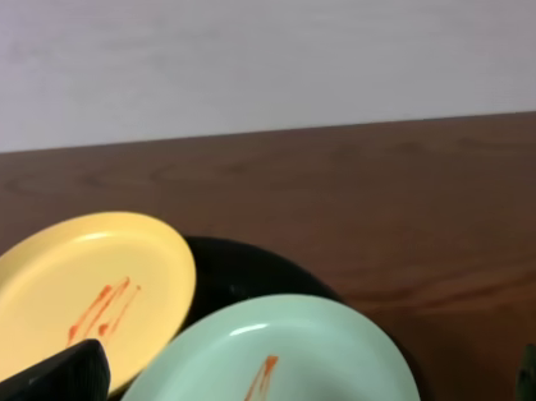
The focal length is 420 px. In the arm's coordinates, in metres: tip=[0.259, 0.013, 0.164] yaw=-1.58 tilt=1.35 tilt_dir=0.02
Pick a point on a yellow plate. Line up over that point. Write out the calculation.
Yellow plate: at (94, 280)
Spot straight below the gripper: below the image
Offset right in the image ≈ -0.206 m
Offset up in the image ≈ 0.200 m
Image right, in the arm's axes = (cos(yaw), sin(yaw)) = (cos(-1.58), sin(-1.58)) = (-0.009, -1.000)
Image up, in the arm's axes = (-sin(yaw), cos(yaw)) = (1.000, -0.009)
Move = offset right × image right + offset up × image up = -0.206 × (-0.009, -1.000) + 0.200 × (1.000, -0.009) = (0.202, 0.204) m
New position = tip + move = (0.259, 0.013) + (0.202, 0.204) = (0.461, 0.217) m
Length of the move = √(0.202² + 0.204²) = 0.287 m
Lined up already (within 0.02 m)? 0.287 ≥ 0.02, so no
